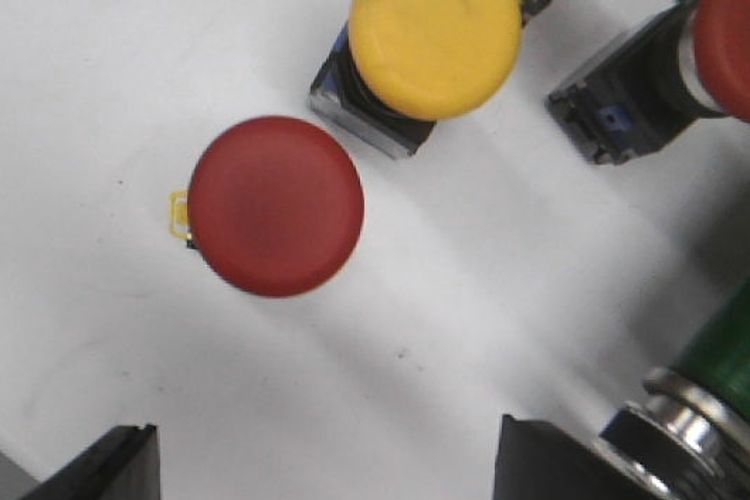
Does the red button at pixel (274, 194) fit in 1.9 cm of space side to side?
Nope.
